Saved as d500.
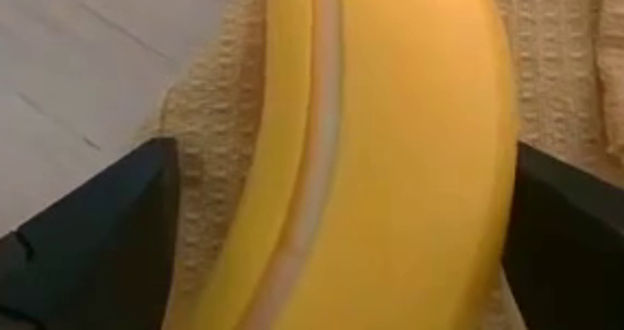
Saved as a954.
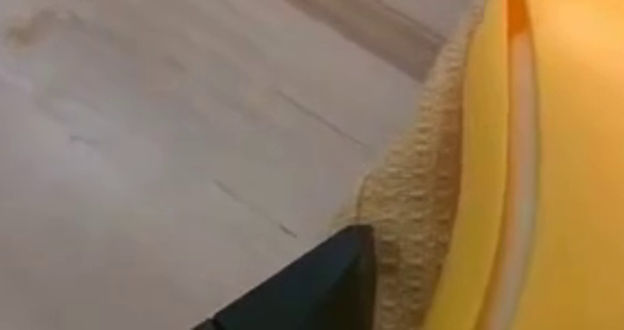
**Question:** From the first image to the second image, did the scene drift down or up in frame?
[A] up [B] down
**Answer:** B

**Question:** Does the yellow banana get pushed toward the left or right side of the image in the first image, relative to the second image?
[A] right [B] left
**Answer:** B

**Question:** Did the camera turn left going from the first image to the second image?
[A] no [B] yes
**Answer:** B

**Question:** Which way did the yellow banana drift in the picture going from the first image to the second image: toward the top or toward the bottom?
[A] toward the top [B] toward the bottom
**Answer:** B

